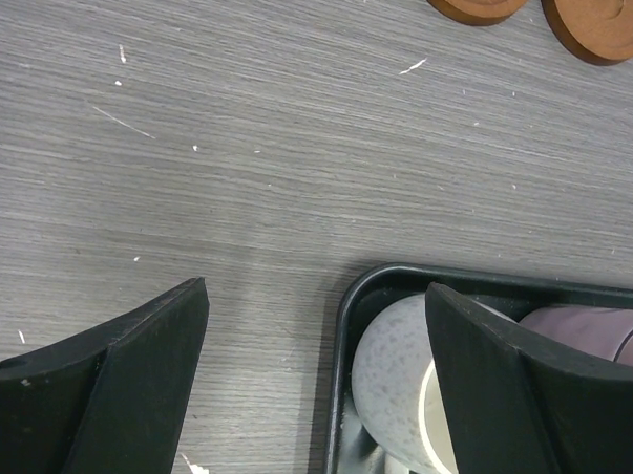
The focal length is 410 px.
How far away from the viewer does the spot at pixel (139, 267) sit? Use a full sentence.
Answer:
Relative to the camera, the spot at pixel (139, 267) sits at a depth of 0.232 metres.
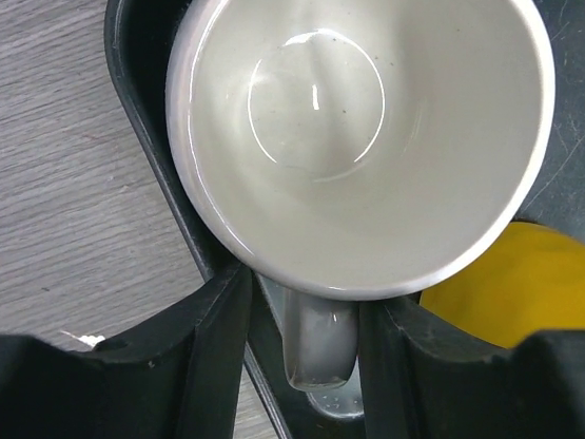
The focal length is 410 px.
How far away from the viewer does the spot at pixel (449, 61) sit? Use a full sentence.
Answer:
Relative to the camera, the spot at pixel (449, 61) sits at a depth of 0.108 metres.
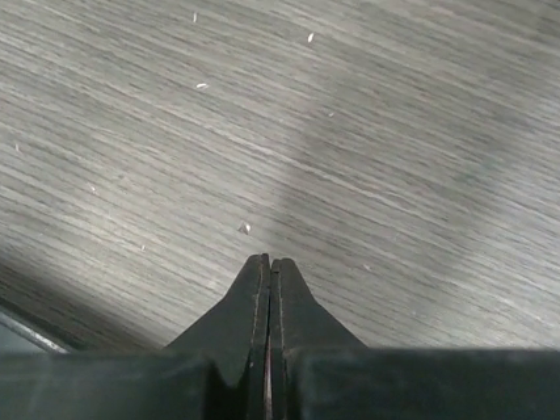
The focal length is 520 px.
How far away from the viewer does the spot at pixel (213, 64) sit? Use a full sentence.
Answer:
Relative to the camera, the spot at pixel (213, 64) sits at a depth of 0.185 metres.
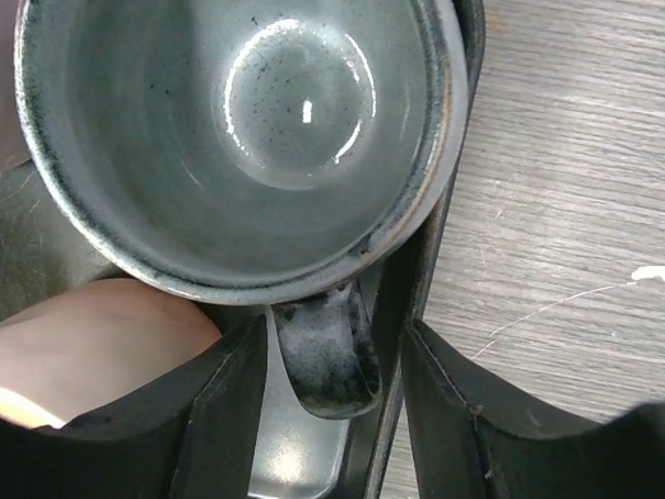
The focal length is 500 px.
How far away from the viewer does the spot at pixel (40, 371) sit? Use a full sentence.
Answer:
Relative to the camera, the spot at pixel (40, 371) sits at a depth of 0.124 metres.
